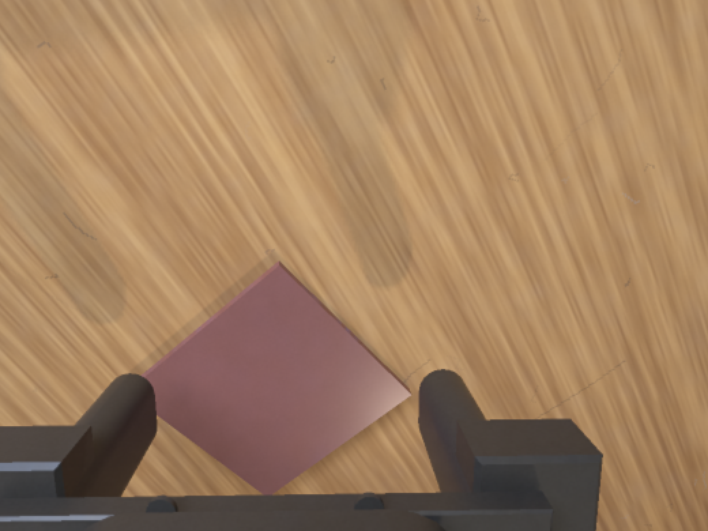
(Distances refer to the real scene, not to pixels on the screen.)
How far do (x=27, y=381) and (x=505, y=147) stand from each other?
153mm

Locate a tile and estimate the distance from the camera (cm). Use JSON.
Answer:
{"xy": [272, 383], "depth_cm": 17.4}

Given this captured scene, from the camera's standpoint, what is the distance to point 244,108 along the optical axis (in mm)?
142

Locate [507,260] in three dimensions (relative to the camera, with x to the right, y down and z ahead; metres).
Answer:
(0.044, -0.001, 0.170)

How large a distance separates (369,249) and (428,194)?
0.02 metres

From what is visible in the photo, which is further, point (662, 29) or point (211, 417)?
point (211, 417)

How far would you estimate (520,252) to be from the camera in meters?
0.17

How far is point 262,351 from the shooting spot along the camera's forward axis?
6.66 inches

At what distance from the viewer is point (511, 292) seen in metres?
0.17

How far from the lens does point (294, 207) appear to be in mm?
155

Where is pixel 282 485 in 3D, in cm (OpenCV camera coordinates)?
(-2.4, 7.4, 19.3)

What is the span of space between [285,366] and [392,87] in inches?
3.37

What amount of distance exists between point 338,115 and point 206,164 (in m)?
0.04

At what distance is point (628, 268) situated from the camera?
0.581 ft

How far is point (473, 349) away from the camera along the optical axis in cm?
18.3

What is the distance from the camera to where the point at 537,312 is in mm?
180
